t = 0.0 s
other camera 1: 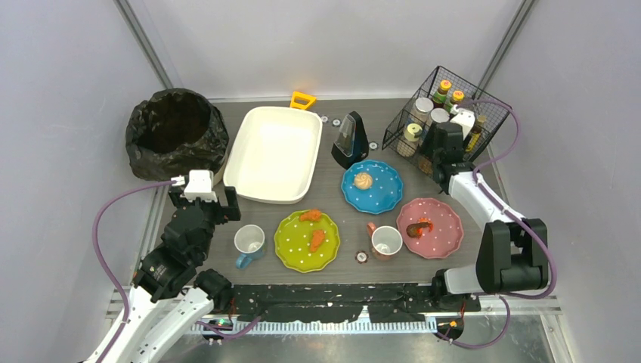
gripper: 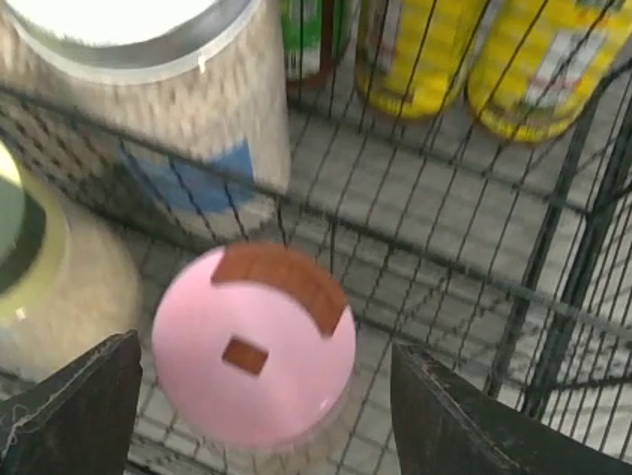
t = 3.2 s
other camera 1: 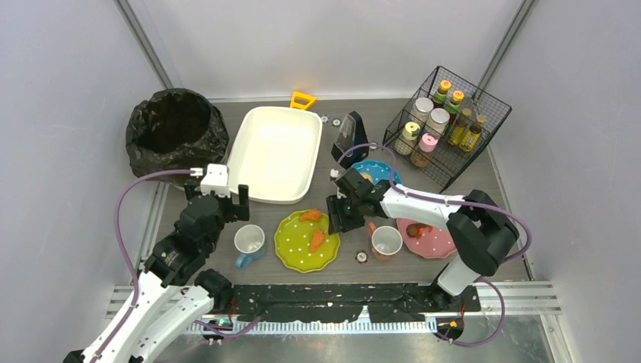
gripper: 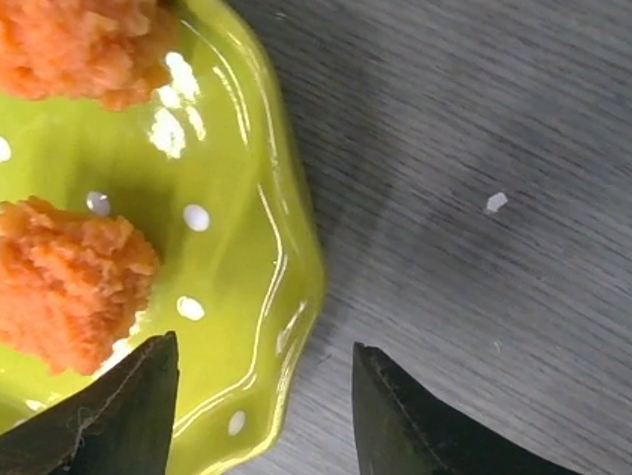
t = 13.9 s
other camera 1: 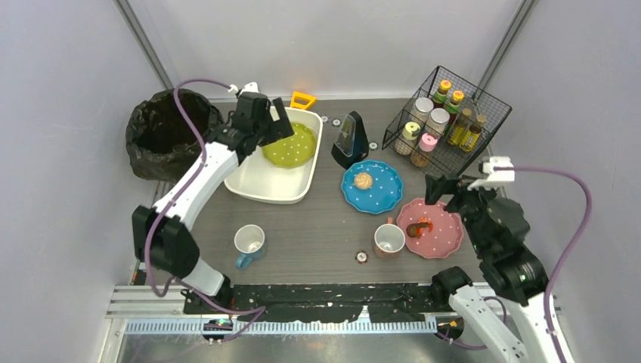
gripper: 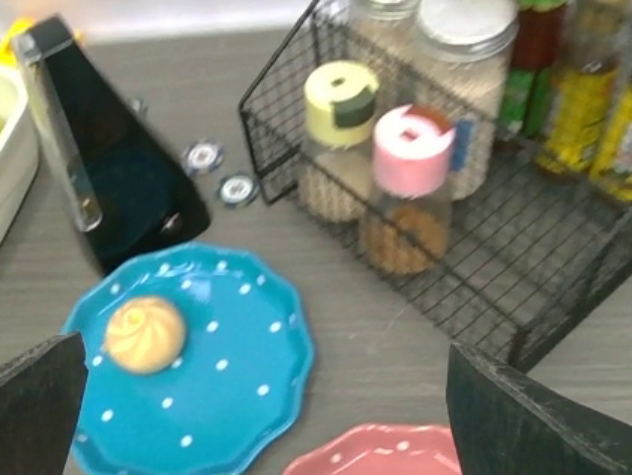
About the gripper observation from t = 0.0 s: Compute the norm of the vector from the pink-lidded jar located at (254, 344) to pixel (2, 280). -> 0.069 metres
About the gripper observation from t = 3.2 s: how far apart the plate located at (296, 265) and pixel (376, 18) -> 0.058 metres
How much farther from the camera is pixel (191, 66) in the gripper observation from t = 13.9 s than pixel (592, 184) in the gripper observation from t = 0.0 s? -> 0.385 metres
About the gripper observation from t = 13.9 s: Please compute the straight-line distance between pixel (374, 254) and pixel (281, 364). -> 0.104 metres
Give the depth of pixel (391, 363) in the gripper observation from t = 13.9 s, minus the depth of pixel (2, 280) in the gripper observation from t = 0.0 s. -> 0.308 metres
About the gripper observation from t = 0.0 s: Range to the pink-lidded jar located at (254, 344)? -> 0.142 metres
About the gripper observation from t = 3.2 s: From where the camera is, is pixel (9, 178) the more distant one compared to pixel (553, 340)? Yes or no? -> Yes
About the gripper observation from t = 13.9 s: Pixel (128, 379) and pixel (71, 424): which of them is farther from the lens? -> Pixel (128, 379)
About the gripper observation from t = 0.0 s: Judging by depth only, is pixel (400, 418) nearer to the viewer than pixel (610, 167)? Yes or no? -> Yes
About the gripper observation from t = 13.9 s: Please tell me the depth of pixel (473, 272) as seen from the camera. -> 0.496 metres
